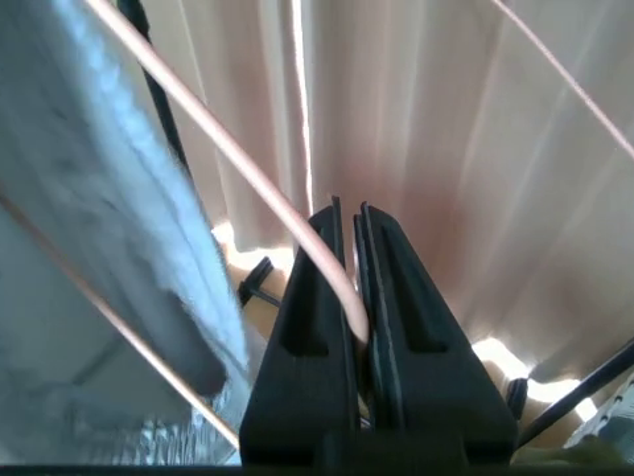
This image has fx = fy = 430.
**Depth to the spot at pixel (510, 28), please.
1: 0.27 meters
2: 0.53 meters**
2

**Depth to the spot at pixel (531, 314), please.
1: 0.44 meters
2: 0.93 meters
3: 4.13 meters
4: 1.95 meters**
2

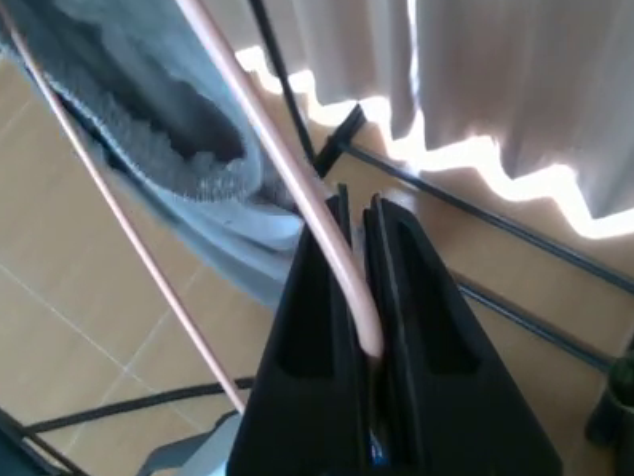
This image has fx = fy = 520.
**Depth to the spot at pixel (51, 288), please.
1: 1.80 meters
2: 1.25 meters**
2

**Depth to the spot at pixel (561, 396), please.
1: 0.92 meters
2: 1.45 meters**
1

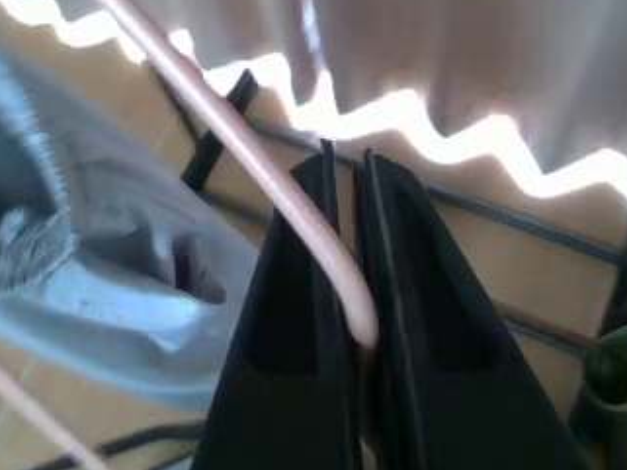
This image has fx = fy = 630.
**Depth to the spot at pixel (471, 147), please.
1: 1.08 meters
2: 1.62 meters**
1

**Depth to the spot at pixel (368, 143), please.
1: 4.42 meters
2: 2.80 meters
3: 1.77 meters
4: 1.12 meters**
4

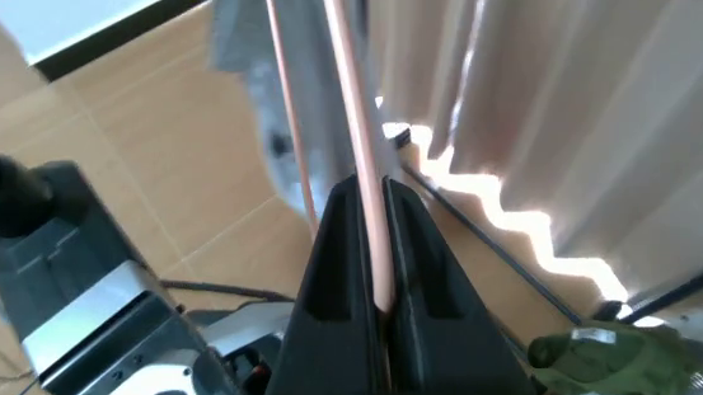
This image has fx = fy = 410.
**Depth to the spot at pixel (111, 84), please.
1: 1.09 meters
2: 0.52 meters
3: 1.58 meters
4: 0.75 meters**
3

**Depth to the spot at pixel (216, 280), please.
1: 1.15 meters
2: 2.85 meters
3: 1.81 meters**
1

